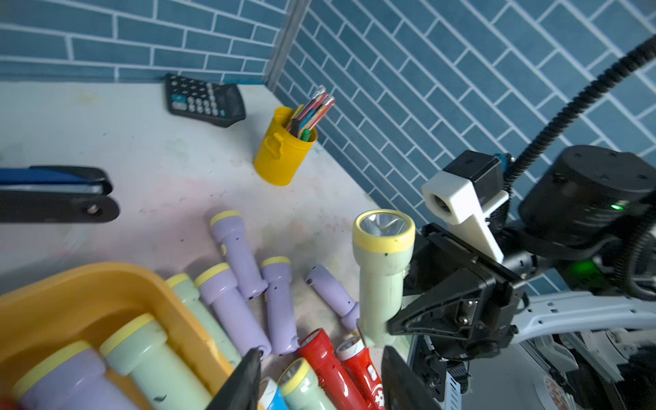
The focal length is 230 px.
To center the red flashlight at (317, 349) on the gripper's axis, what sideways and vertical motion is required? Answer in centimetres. left: 0.4 cm, down: 18.8 cm
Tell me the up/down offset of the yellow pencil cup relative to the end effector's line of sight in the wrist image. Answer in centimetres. up: 0.2 cm
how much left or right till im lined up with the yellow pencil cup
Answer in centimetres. left: 6.9 cm
